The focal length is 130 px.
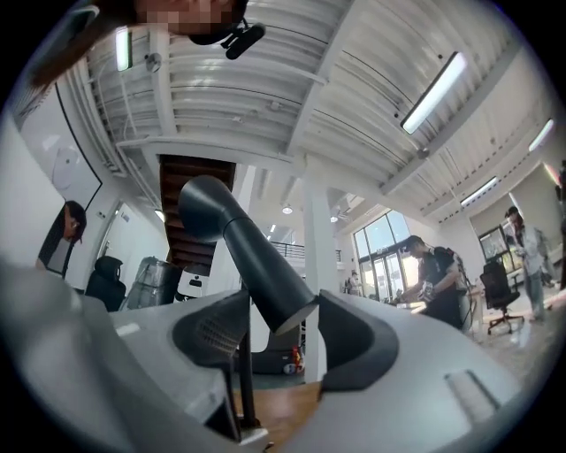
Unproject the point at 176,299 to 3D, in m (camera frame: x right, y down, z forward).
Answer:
(-1.374, 0.943, 1.300)

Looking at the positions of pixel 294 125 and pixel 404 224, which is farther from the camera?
pixel 404 224

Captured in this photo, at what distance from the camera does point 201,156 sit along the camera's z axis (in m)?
1.535

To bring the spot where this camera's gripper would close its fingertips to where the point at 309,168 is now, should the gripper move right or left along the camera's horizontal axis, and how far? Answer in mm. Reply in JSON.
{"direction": "right", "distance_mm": 331}

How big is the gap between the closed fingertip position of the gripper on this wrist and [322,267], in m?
1.050

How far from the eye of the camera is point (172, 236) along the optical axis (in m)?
2.232

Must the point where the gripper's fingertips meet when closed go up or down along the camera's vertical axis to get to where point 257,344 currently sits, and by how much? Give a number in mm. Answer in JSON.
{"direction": "down", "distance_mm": 1049}

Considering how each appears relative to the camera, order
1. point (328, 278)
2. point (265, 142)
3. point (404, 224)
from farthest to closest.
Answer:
point (404, 224)
point (265, 142)
point (328, 278)

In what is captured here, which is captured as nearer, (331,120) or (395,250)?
(331,120)

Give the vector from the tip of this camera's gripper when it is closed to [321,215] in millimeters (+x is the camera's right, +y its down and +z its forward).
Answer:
(384, -155, 1217)

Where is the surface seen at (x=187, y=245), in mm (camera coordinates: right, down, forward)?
(-2012, 418, 2428)

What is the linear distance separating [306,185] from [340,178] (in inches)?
25.28

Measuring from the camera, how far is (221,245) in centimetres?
117.7

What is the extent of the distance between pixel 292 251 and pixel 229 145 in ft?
21.752

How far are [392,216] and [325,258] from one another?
5.971m

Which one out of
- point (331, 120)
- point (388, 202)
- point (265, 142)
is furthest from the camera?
point (388, 202)

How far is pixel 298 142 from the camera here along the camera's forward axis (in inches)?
57.84

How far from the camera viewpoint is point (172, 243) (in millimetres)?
2331

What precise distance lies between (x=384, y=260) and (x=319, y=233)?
571.7 cm

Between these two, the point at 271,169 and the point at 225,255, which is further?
the point at 271,169

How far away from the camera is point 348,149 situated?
1.676m

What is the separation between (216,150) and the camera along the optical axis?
4.898 ft

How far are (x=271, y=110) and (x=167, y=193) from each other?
2.111 m

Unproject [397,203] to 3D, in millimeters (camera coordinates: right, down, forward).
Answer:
(2291, -438, 2216)

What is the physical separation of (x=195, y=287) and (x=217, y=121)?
2.151 m

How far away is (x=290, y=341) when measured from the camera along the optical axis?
108.0 centimetres

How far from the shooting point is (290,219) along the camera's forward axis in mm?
7203
